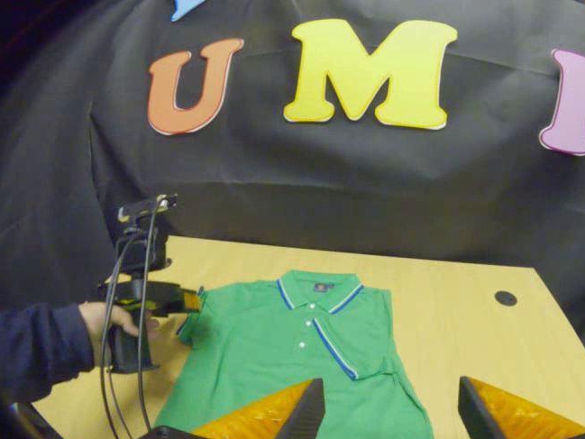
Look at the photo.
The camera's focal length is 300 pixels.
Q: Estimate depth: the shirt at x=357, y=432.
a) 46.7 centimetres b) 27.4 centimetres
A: b
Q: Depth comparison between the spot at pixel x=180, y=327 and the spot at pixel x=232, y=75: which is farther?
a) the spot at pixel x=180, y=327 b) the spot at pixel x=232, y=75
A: b
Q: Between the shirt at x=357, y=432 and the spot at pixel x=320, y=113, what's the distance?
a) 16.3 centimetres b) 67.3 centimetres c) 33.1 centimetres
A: b
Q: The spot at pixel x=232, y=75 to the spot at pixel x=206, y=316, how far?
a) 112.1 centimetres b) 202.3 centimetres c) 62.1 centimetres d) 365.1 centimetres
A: c
